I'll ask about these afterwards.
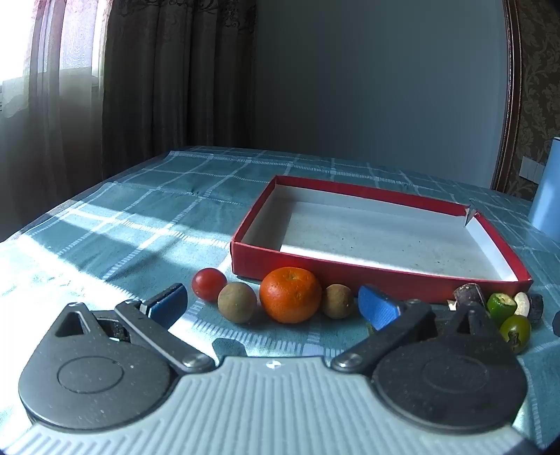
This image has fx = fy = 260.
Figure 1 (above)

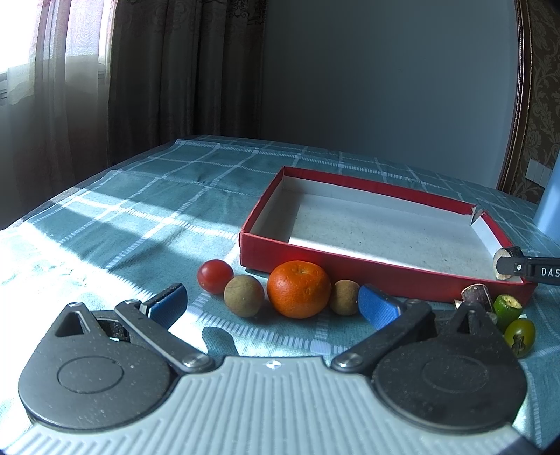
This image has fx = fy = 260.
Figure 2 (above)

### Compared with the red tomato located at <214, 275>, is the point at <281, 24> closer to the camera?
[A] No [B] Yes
[A]

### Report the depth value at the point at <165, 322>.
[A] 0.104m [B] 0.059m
[A]

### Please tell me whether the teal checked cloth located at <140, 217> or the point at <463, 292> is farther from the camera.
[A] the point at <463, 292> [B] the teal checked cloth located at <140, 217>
[B]

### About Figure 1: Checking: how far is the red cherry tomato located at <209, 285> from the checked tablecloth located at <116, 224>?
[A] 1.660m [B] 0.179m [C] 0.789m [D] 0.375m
[B]

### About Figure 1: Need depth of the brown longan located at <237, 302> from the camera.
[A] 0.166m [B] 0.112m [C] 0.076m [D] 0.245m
[A]

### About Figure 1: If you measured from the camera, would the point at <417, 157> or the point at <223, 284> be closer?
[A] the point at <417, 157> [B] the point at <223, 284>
[B]

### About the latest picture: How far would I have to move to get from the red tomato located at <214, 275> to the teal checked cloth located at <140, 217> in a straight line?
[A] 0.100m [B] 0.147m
[B]

